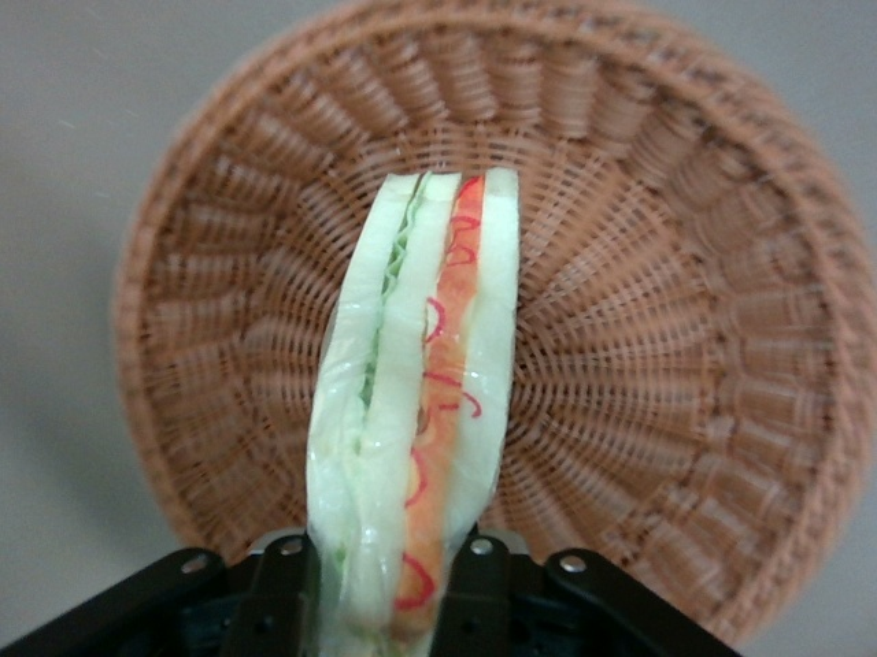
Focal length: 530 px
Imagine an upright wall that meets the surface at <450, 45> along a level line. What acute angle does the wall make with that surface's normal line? ~61 degrees
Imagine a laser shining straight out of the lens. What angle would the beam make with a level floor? ~75 degrees
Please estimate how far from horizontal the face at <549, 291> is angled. ~2 degrees
